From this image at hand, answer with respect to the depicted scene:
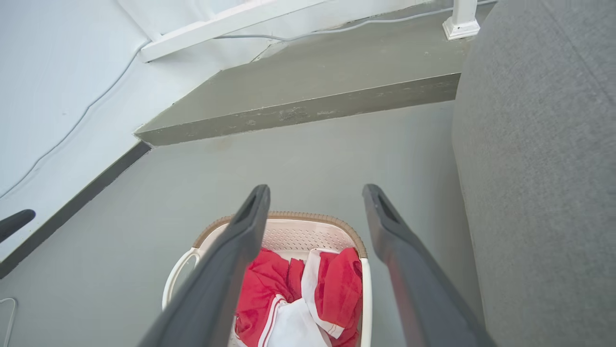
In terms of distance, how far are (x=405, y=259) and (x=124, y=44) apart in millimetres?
882

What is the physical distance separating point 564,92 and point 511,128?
1.72 inches

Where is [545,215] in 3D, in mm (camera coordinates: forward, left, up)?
(150, -157, -28)

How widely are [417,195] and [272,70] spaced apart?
55.6 cm

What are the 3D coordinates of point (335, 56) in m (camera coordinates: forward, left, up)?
(0.655, -0.075, 0.324)

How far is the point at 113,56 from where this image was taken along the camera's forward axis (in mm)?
643

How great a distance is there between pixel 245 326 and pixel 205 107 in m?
0.623

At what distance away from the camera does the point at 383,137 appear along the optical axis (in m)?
0.540

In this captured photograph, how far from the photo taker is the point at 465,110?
29.1 cm

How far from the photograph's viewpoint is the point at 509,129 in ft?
0.639

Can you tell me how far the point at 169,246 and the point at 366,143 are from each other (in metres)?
0.547

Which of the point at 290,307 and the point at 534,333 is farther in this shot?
the point at 290,307

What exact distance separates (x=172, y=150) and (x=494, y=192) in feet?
2.847

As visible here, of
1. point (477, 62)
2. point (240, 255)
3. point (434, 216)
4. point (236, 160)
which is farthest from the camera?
point (236, 160)

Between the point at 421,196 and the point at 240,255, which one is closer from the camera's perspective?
the point at 240,255

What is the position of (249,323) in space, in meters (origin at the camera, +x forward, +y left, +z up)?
(0.359, 0.091, -0.233)

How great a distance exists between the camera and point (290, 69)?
0.695m

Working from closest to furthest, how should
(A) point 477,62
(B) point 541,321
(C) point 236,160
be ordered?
(B) point 541,321
(A) point 477,62
(C) point 236,160

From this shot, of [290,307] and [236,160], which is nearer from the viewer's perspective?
[290,307]

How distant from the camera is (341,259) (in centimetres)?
34.4

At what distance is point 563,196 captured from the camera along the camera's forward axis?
0.140m

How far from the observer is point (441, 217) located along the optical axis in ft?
1.346

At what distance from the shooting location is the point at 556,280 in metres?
0.137
